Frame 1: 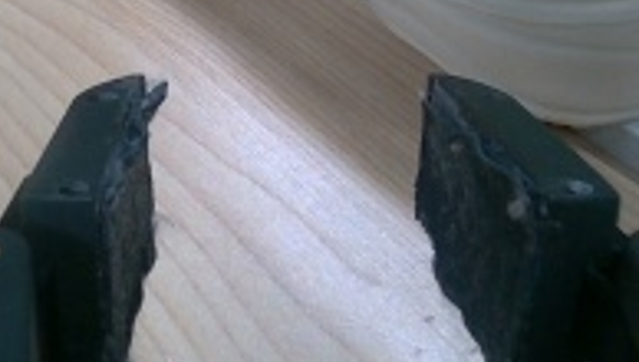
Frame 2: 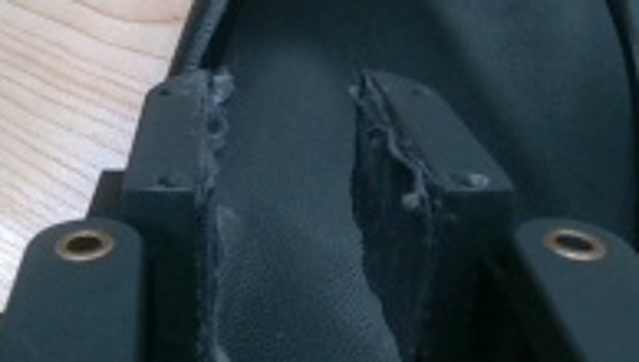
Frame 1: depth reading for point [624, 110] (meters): 0.166
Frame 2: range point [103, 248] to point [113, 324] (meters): 0.012
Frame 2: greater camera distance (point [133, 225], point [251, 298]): point [251, 298]
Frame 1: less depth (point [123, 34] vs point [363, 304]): point [363, 304]
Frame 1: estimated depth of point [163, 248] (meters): 0.181
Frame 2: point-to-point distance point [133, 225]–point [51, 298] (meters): 0.014
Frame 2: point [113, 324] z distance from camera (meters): 0.061
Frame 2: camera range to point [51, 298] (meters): 0.063
